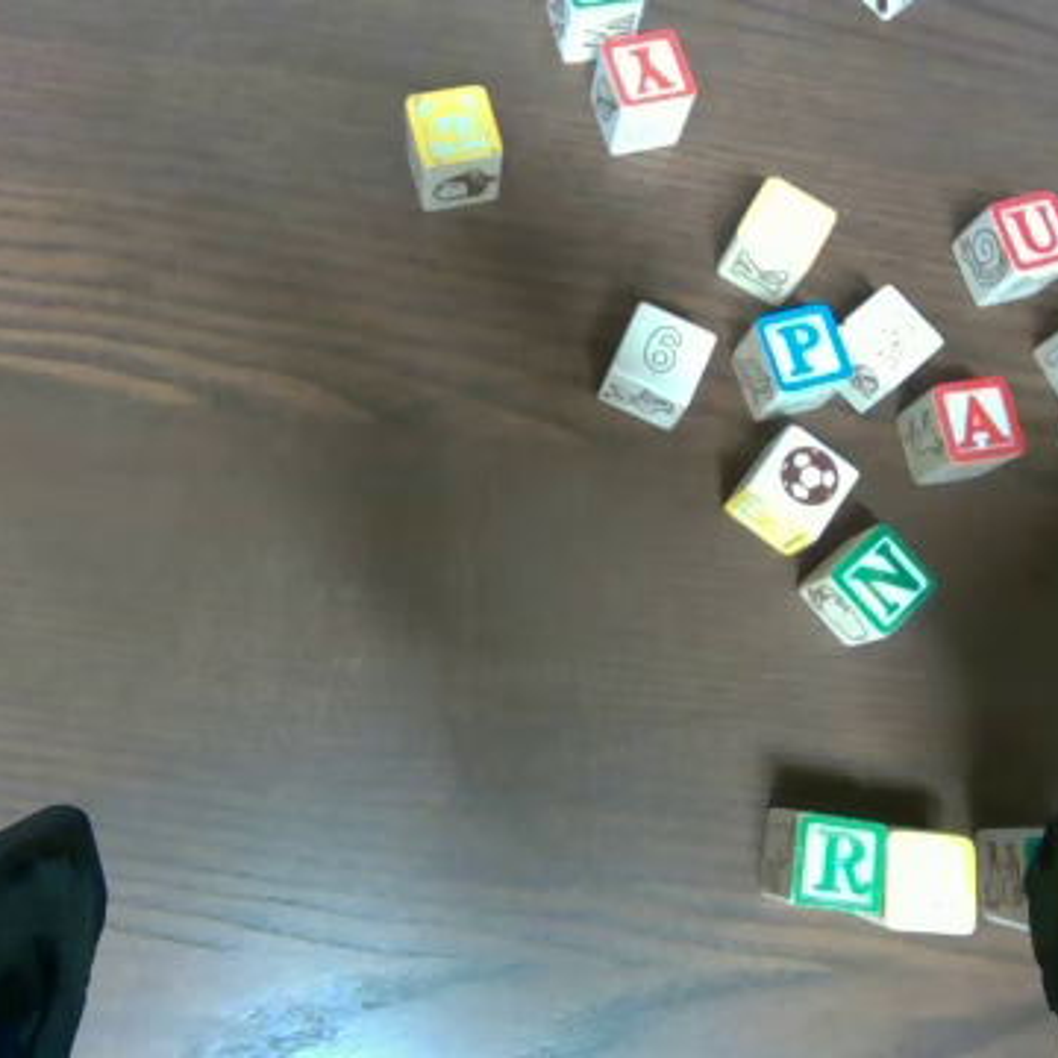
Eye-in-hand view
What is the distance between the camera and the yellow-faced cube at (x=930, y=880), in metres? 0.301 m
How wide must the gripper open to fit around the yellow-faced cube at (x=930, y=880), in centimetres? 2.9 cm
